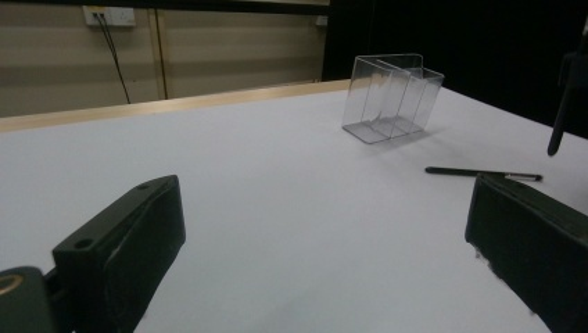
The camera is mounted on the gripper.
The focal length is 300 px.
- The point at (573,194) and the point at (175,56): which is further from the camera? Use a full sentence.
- Comparing the point at (175,56) and the point at (573,194), the more distant object is the point at (175,56).
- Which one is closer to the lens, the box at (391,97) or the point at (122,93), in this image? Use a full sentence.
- Out of the box at (391,97) and the point at (122,93), closest to the camera is the box at (391,97).
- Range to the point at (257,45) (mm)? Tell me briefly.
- The depth of the point at (257,45) is 1581 mm.
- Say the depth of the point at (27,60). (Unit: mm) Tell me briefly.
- The depth of the point at (27,60) is 1076 mm.
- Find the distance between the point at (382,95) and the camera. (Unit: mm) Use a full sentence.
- Measured from the camera, the point at (382,95) is 365 mm away.
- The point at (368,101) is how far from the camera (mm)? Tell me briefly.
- The depth of the point at (368,101) is 383 mm.
